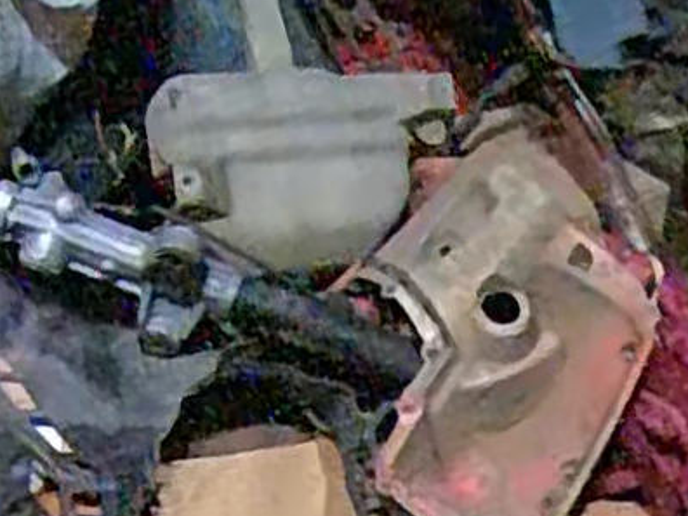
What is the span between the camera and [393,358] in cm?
102.9

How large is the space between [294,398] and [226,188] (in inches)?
7.65

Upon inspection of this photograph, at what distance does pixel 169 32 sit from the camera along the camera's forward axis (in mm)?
1101

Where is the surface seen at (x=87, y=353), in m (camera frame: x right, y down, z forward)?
(-0.229, 0.086, 1.045)

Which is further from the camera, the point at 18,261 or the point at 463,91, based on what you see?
the point at 463,91

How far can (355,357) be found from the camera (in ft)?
3.383

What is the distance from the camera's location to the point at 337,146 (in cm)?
110.7

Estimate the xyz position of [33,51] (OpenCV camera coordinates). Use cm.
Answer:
(-27.4, -18.3, 102.7)

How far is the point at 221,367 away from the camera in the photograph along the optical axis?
1.015 meters

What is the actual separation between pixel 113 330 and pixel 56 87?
224 millimetres

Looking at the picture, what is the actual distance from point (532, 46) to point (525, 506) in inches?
18.04

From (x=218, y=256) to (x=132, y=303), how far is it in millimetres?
86

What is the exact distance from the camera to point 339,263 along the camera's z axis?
3.569ft

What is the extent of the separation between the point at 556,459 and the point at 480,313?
13.7 centimetres

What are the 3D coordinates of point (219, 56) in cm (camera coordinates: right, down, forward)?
(-12.2, -19.9, 115.2)

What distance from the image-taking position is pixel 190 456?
0.992m

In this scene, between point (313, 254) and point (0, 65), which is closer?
point (0, 65)

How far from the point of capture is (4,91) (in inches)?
39.82

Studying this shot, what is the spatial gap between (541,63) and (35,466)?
2.044 ft

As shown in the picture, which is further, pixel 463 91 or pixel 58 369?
pixel 463 91

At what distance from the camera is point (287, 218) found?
1.105 metres
